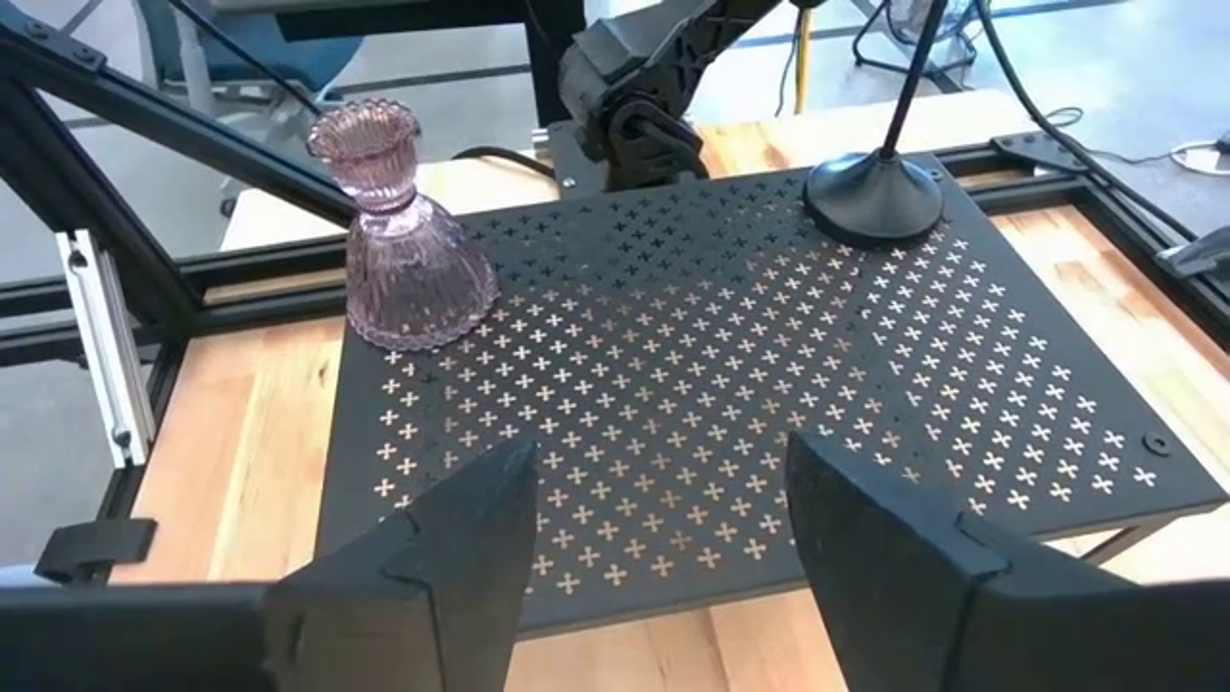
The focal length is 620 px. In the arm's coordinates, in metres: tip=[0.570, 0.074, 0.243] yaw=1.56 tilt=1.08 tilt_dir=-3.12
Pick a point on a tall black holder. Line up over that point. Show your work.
Tall black holder: pixel (873, 198)
Where the gripper would land: (666, 646)
Offset right in the image ≈ 0.112 m
Offset up in the image ≈ 0.199 m
Image right, in the arm's axes = (cos(yaw), sin(yaw)) = (cos(1.56), sin(1.56)) = (0.011, 1.000)
Image up, in the arm's axes = (-sin(yaw), cos(yaw)) = (-1.000, 0.011)
Move = offset right × image right + offset up × image up = 0.112 × (0.011, 1.000) + 0.199 × (-1.000, 0.011) = (-0.198, 0.114) m
Target = tip + move = (0.570, 0.074) + (-0.198, 0.114) = (0.372, 0.188) m
Length of the move = √((-0.198)² + 0.114²) = 0.228 m
Lined up already (within 0.02 m)? 0.228 ≥ 0.02, so no
